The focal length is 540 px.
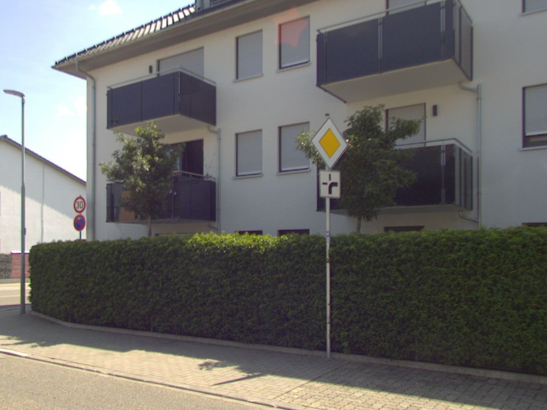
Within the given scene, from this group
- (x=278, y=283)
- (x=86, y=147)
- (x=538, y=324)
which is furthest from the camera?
(x=86, y=147)

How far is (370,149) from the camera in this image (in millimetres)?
9296

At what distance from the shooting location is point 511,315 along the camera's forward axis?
293 inches

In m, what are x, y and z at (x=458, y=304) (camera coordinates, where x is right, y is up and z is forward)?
(2.47, -1.33, 7.81)

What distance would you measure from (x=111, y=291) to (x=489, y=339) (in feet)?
23.1

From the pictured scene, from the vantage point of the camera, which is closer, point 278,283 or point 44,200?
point 278,283

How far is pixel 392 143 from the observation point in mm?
9690

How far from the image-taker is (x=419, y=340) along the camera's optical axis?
7975 millimetres

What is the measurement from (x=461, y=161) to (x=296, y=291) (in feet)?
15.5

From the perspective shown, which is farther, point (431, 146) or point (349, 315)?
point (431, 146)

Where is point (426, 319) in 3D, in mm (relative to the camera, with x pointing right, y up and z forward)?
(2085, -1561, 7902)

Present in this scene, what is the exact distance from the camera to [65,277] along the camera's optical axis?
38.2 ft

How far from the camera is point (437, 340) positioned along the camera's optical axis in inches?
307

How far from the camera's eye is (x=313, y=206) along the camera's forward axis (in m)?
14.4

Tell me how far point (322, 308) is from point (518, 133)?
6366 mm

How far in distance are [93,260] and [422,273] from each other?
671cm

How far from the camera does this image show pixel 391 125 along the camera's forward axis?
9.61 meters

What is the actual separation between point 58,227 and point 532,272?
32.7m

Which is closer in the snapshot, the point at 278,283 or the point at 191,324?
the point at 278,283

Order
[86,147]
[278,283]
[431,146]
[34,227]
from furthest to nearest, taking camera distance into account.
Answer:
[34,227] → [86,147] → [431,146] → [278,283]

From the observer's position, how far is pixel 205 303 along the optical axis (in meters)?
9.72

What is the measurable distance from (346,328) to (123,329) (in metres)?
4.80

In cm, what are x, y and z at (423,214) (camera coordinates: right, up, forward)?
(336, -25, 1312)
